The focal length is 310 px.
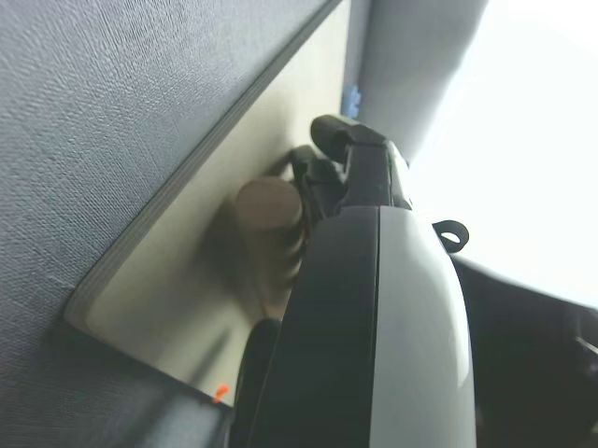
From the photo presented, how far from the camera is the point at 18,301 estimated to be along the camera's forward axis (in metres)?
0.06

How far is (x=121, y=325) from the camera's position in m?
0.09

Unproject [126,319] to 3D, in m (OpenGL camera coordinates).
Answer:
(-0.058, -0.025, -0.093)

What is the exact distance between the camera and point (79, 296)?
0.251ft

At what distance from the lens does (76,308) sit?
7.6 centimetres

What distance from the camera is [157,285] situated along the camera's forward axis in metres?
0.10

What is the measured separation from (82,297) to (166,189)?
0.04 meters

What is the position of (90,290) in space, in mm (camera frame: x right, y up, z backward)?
(-59, -13, -78)

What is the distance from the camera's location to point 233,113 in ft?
0.38

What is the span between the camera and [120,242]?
84 millimetres

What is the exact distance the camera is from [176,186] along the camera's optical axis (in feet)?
0.32

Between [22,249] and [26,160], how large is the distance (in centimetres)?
1.8

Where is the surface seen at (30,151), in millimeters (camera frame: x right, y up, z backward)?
(-55, 17, -57)

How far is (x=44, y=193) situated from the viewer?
0.06m

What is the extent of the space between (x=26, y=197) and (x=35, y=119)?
1.5cm
